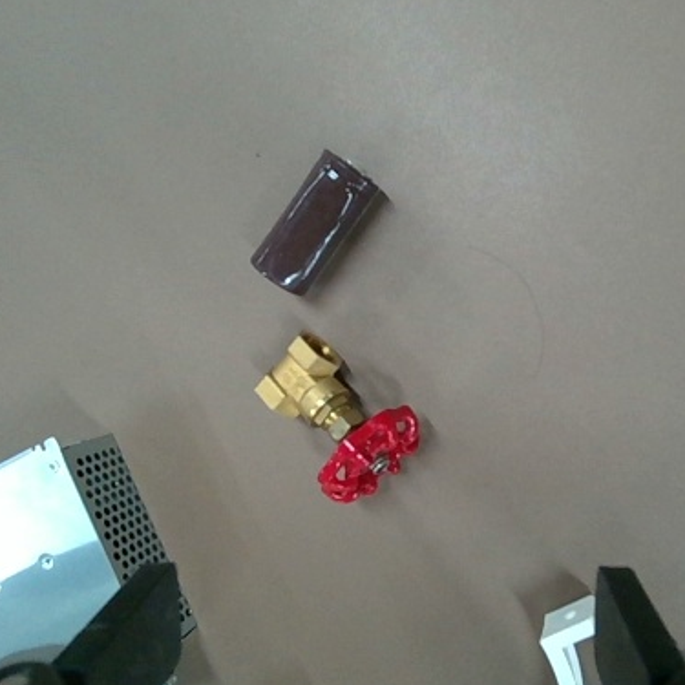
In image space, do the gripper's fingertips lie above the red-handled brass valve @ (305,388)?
No.
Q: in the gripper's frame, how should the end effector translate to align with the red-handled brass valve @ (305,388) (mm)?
46 mm left; 26 mm up.
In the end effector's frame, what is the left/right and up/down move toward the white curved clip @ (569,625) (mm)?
68 mm right; 72 mm down.
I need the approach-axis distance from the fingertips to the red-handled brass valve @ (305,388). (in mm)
About 154 mm.
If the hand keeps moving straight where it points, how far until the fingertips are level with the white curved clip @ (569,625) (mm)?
About 130 mm.
